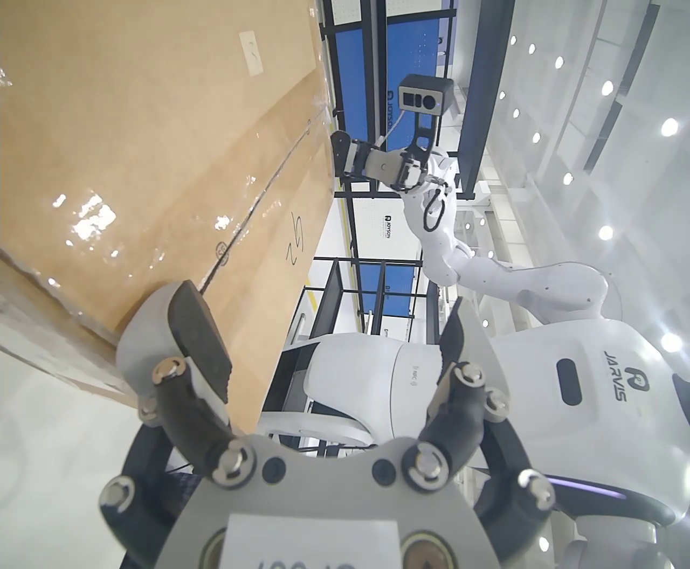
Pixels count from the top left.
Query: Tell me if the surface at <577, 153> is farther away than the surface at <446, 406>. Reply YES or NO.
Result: YES
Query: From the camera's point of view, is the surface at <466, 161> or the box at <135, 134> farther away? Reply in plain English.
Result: I'd go with the surface at <466, 161>.
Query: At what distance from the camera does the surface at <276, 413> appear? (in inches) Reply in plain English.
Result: Roughly 25.4 inches from the viewpoint.
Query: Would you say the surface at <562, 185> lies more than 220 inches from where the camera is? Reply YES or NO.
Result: NO
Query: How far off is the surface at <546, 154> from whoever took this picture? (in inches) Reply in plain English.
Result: About 154.4 inches from the camera.
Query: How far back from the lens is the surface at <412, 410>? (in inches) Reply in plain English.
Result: About 17.7 inches.
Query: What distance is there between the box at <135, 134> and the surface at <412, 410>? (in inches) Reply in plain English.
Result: Around 19.7 inches, point to point.
